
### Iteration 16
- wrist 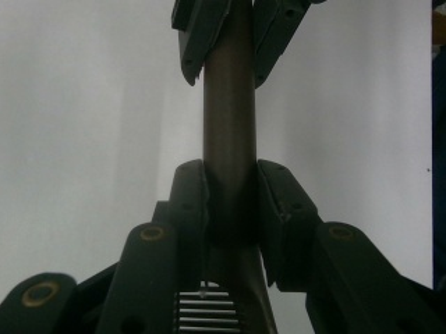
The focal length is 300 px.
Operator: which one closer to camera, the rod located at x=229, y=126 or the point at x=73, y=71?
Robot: the rod located at x=229, y=126
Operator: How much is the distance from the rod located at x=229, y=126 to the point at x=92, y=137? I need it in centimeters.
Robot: 10.2 cm
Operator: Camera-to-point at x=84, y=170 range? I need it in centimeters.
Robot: 15.6 cm

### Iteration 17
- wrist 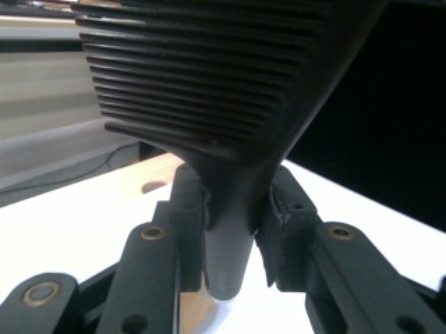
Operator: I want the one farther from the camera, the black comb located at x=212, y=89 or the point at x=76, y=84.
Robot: the point at x=76, y=84
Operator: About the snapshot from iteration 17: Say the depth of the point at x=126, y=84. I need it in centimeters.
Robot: 7.2 cm
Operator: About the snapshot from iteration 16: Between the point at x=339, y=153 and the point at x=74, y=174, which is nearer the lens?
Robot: the point at x=74, y=174
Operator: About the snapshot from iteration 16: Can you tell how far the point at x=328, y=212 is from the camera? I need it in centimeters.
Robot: 17.3 cm
